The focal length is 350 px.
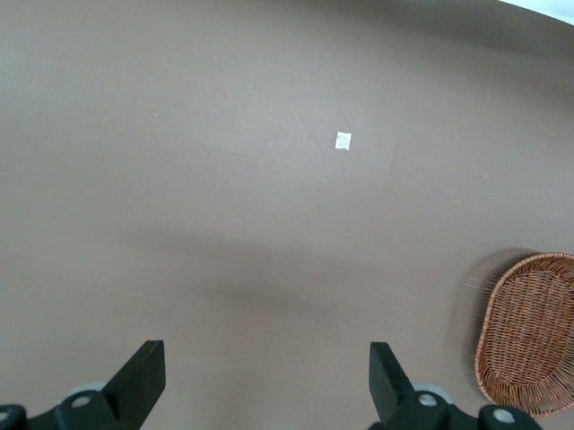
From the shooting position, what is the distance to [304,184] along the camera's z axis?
1.948 feet

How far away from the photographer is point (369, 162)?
59.2 cm

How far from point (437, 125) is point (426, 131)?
0.020m

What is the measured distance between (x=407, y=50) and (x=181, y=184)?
0.435 metres

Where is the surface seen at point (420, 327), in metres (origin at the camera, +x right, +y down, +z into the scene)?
(0.240, 0.198, 0.637)

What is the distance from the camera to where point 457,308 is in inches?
24.94

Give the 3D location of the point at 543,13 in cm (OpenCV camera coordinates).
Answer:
(40.9, -33.3, 56.2)

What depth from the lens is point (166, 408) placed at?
2.098 feet

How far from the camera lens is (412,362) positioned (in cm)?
65.1

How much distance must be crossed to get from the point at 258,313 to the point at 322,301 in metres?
0.116

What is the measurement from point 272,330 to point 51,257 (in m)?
0.402

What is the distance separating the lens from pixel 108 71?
55.6cm

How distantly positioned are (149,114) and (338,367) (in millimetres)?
555

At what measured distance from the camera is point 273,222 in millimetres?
601

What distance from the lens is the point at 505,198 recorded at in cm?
61.0

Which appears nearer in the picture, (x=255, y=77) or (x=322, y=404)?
(x=255, y=77)

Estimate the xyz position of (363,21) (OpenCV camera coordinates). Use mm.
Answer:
(120, -321, 560)

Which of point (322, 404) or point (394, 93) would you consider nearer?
point (394, 93)

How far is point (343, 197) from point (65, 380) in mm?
598

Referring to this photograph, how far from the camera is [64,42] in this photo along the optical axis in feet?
1.796

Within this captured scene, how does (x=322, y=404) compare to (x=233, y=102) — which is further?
(x=322, y=404)
